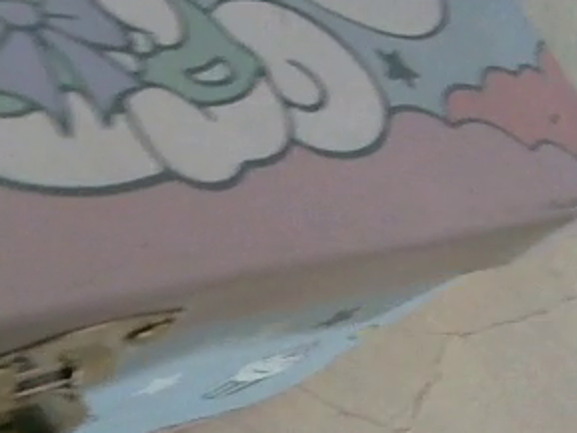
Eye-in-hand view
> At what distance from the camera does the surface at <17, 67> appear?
roughly 6.1cm
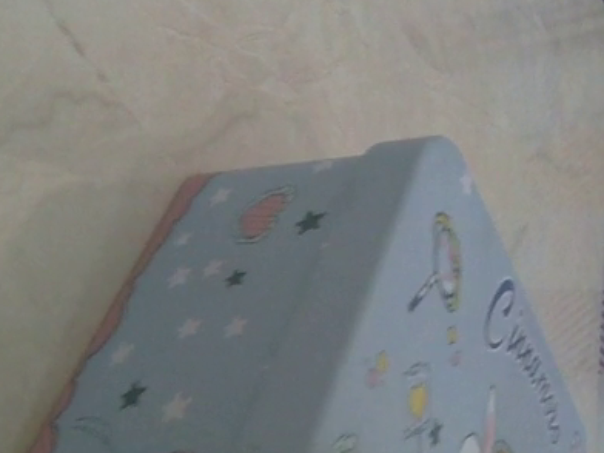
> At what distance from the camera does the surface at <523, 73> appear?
roughly 42.3cm
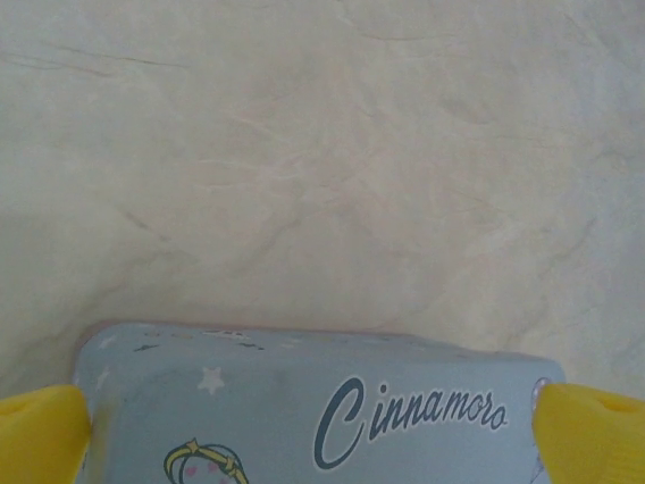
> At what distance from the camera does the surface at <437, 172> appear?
roughly 25.2cm
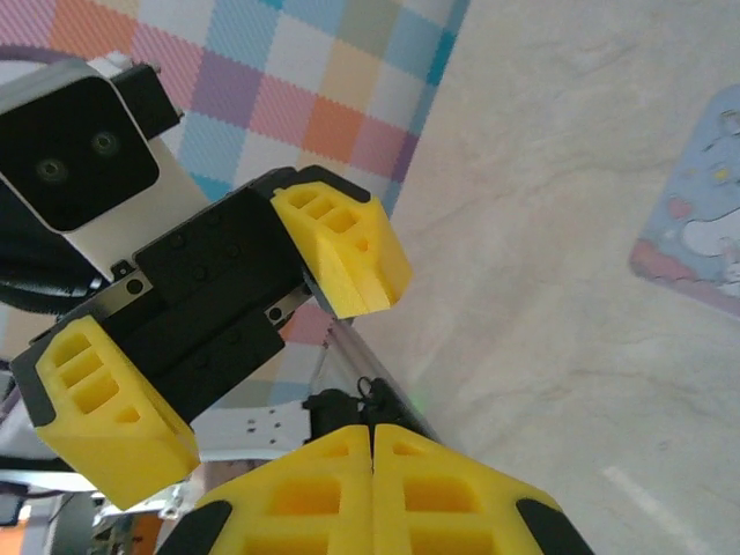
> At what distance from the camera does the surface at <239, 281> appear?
roughly 18.8cm
